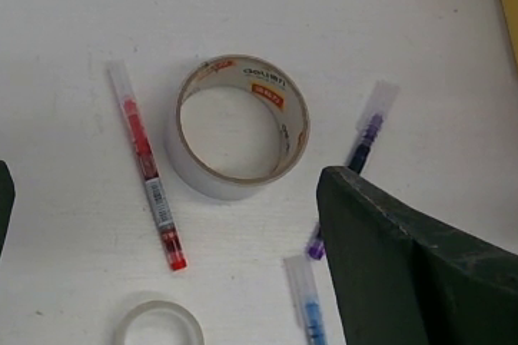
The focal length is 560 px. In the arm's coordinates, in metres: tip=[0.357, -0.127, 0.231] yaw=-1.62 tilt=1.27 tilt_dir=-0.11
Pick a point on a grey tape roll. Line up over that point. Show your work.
Grey tape roll: at (248, 73)
Spot straight below the gripper: (114, 269)
Gap right in the picture: about 0.079 m
Gap up in the picture: about 0.122 m
Picture right, in the arm's axes = (cos(yaw), sin(yaw)) = (cos(-1.62), sin(-1.62)) = (-0.049, -0.999)
Picture up, in the arm's axes = (-sin(yaw), cos(yaw)) = (0.999, -0.049)
Move = gap right * picture right + gap up * picture up = 0.079 * (-0.049, -0.999) + 0.122 * (0.999, -0.049) = (0.118, -0.085) m
Goal = tip + move = (0.357, -0.127) + (0.118, -0.085) = (0.475, -0.212) m
Length of the move = sqrt(0.118^2 + (-0.085)^2) = 0.145 m
Lined up before moving (within 0.02 m)? 0.145 >= 0.02, so no
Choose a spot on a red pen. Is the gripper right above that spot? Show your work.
Red pen: at (153, 186)
Spot straight below the gripper: (114, 269)
Gap right in the picture: about 0.022 m
Gap up in the picture: about 0.049 m
Picture right, in the arm's axes = (cos(yaw), sin(yaw)) = (cos(-1.62), sin(-1.62)) = (-0.049, -0.999)
Picture up, in the arm's axes = (-sin(yaw), cos(yaw)) = (0.999, -0.049)
Move = gap right * picture right + gap up * picture up = 0.022 * (-0.049, -0.999) + 0.049 * (0.999, -0.049) = (0.048, -0.024) m
Goal = tip + move = (0.357, -0.127) + (0.048, -0.024) = (0.405, -0.151) m
Length of the move = sqrt(0.048^2 + (-0.024)^2) = 0.054 m
Lined up (within 0.02 m)? 0.054 >= 0.02, so no
